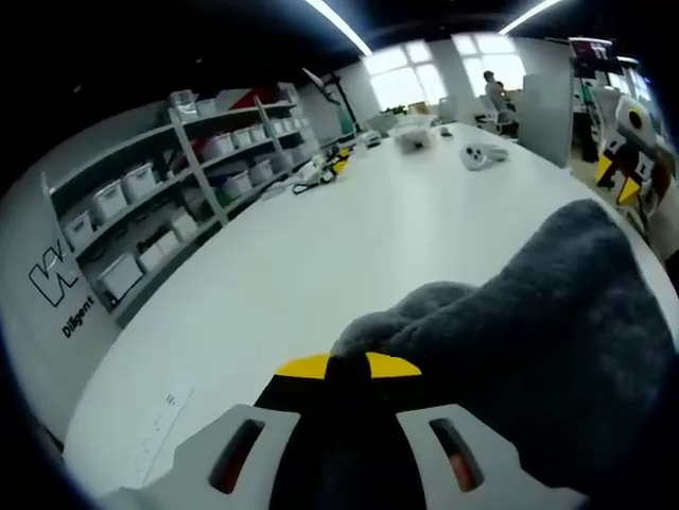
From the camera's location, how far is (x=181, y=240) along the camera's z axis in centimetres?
184.6

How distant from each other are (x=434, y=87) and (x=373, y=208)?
17.768 feet

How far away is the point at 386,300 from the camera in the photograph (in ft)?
0.699

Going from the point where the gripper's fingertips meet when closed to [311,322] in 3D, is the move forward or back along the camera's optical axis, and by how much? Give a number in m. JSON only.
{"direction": "forward", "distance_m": 0.102}

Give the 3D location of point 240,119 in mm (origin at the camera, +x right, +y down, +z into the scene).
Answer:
(-1502, -1960, 2608)

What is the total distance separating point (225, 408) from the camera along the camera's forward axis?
158 millimetres

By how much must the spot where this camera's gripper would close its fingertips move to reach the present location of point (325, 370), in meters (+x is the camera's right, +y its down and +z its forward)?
(-0.005, 0.001, -0.034)

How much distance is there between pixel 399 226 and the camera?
0.323 m

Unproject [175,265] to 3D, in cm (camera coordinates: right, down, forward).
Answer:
(-183.4, 12.0, 196.2)

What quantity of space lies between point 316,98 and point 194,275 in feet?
17.963

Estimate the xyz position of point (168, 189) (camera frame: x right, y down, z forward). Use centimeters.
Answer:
(-202.1, -74.2, 193.7)

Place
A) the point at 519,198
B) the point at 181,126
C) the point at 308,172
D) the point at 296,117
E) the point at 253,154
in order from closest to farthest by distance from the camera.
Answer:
the point at 519,198 → the point at 308,172 → the point at 181,126 → the point at 253,154 → the point at 296,117

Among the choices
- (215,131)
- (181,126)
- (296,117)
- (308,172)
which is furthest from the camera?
(296,117)

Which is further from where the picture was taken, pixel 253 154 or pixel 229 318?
pixel 253 154

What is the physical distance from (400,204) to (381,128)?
8.381 feet

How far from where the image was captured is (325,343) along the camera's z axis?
196mm

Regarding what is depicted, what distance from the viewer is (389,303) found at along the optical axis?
0.208 m

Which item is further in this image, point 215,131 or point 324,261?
point 215,131

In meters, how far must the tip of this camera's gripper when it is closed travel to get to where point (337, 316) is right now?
0.096

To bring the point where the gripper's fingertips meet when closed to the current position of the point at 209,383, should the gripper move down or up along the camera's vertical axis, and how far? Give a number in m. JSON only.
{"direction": "down", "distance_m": 0.096}

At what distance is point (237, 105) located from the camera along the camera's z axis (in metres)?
2.946

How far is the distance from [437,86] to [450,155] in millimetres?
5122

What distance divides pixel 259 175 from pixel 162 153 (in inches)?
55.10

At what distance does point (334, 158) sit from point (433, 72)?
195.44 inches

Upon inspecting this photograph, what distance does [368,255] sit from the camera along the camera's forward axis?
0.291 metres

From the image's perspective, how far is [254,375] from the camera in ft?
0.613

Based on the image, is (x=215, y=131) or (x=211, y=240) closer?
(x=211, y=240)
